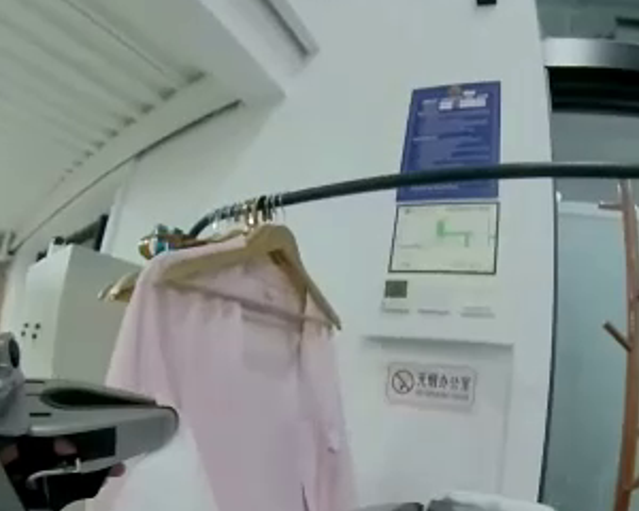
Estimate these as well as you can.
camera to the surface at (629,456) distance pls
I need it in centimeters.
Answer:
33.4 cm
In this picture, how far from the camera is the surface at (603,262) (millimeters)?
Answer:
858 mm
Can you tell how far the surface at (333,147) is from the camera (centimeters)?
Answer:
120.5 cm
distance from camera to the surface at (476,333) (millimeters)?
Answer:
703 mm
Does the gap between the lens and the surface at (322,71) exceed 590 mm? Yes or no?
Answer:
yes
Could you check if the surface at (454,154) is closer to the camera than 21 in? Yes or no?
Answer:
no
